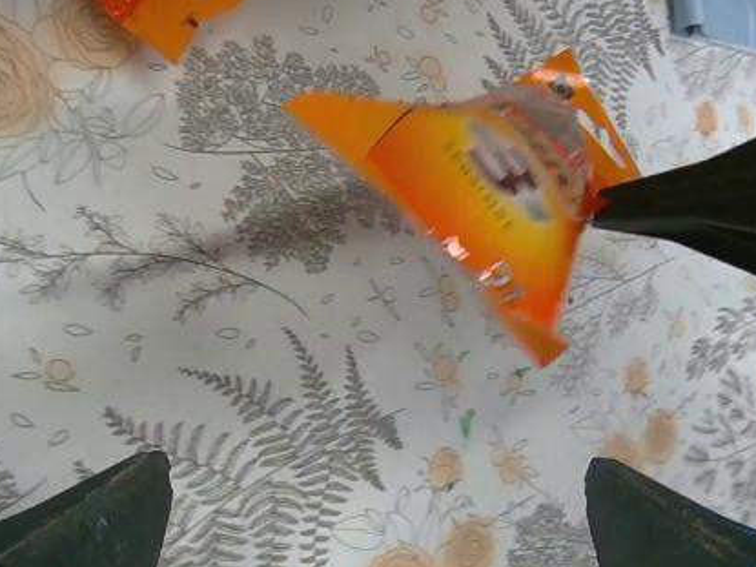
right shift needed to reach the orange snack packet at pixel x=500, y=174?
Answer:
yes
If the gripper moves 80 millimetres in the direction it points, is it still short of the orange snack packet at pixel x=500, y=174, or not?
Answer:
no
